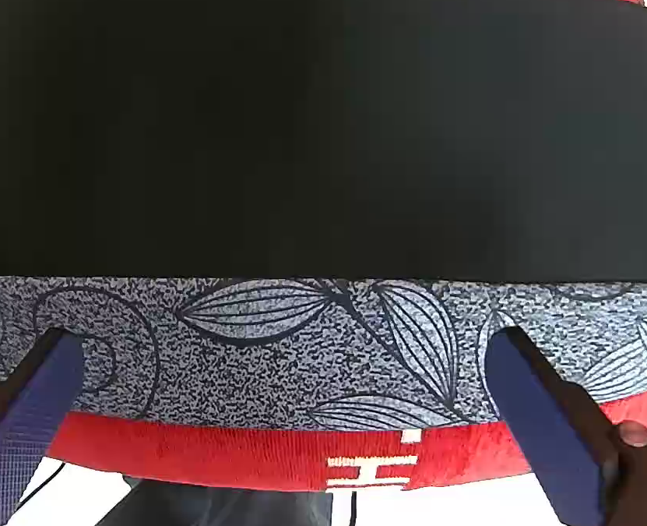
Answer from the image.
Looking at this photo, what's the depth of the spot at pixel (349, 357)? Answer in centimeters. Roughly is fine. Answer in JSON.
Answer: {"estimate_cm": 16}
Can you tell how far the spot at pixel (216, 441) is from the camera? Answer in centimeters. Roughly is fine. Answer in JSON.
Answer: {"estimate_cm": 19}
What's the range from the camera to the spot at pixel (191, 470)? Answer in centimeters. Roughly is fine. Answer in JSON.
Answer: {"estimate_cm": 20}
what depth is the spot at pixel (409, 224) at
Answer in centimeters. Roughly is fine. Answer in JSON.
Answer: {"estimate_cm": 15}
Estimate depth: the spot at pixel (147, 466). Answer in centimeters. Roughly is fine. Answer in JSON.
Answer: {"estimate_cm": 20}
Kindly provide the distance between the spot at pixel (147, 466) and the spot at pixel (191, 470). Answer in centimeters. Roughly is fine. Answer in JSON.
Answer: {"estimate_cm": 2}
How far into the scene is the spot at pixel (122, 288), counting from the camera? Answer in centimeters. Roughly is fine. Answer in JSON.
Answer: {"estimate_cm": 15}
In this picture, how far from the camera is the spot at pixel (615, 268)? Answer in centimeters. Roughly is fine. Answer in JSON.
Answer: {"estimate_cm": 15}
